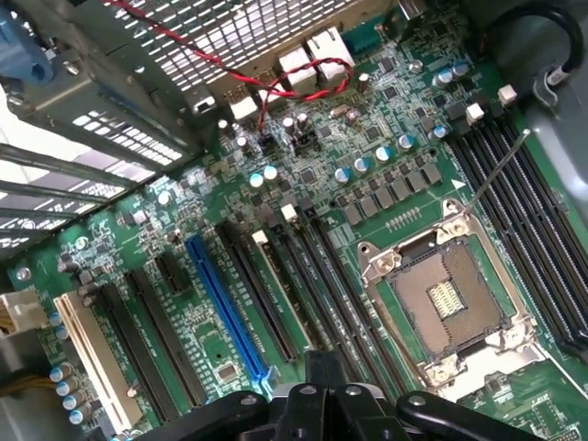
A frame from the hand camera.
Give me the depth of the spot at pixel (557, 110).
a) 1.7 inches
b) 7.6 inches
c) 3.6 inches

b

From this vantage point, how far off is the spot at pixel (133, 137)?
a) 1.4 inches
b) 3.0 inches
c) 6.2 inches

c

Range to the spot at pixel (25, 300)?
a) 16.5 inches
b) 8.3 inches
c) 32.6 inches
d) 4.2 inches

b

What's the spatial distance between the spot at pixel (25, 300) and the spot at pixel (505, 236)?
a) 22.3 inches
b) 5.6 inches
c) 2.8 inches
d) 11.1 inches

d

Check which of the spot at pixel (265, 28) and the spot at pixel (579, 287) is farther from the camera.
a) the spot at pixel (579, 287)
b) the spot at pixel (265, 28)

a

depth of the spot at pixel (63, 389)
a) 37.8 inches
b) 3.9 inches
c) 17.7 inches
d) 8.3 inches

d

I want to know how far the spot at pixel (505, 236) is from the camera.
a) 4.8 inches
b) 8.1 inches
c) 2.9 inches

b

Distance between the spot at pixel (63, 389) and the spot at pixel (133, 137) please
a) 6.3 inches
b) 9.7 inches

a

